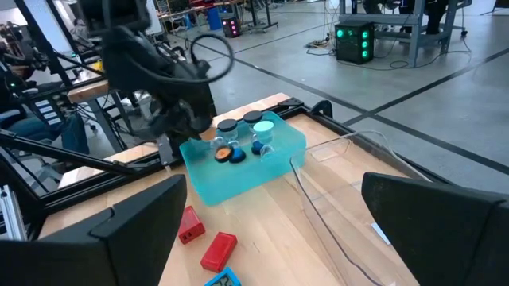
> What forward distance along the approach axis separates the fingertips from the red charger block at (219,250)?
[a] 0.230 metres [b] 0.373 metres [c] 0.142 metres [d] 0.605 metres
a
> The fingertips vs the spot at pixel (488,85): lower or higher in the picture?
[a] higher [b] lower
b
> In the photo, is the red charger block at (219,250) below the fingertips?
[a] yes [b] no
a
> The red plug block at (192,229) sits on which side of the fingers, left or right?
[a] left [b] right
a
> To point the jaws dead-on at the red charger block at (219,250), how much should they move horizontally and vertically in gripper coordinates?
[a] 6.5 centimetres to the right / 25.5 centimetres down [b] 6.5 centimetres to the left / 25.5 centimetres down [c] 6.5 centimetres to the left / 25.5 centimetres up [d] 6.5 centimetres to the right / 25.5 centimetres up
b
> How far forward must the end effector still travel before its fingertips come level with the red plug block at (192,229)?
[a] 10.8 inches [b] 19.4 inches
a
